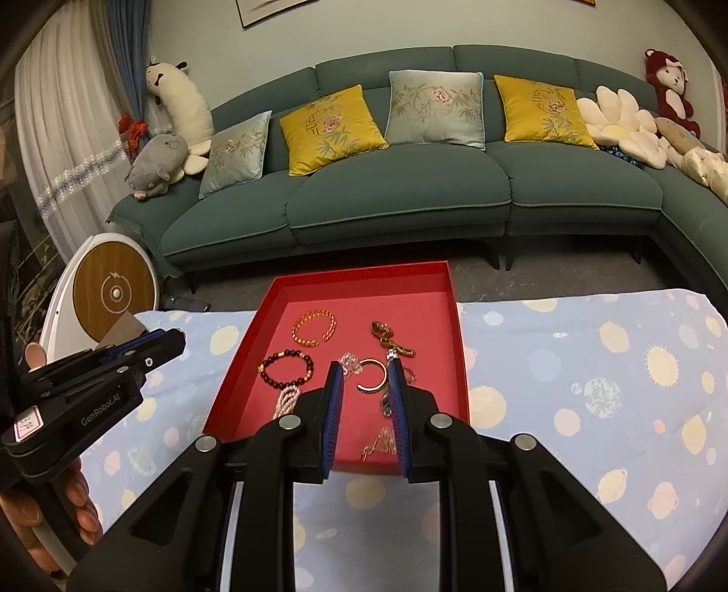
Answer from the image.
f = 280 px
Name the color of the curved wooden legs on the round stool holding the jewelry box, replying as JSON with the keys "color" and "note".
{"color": null, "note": "No round stool with curved wooden legs is visible; the jewelry box rests on a surface covered by a pale blue patterned cloth."}

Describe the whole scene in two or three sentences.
A shallow red box holding bracelets and other jewelry sits on a pale blue cloth with a spotted pattern, with black gripper jaws reaching in from the bottom of the view. Behind it is a long green sofa with yellow and pale cushions and several plush toys. A curtained area is on the left, and part of a hand is visible near another black device at the left edge.

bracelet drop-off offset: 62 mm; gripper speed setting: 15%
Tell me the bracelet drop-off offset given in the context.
The bracelet drop-off offset is 62 mm.

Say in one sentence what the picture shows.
A black gripper is held over an open box of jewelry in a living room with a large sofa.

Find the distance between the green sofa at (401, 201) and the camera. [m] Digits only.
0.766

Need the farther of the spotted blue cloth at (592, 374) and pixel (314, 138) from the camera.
pixel (314, 138)

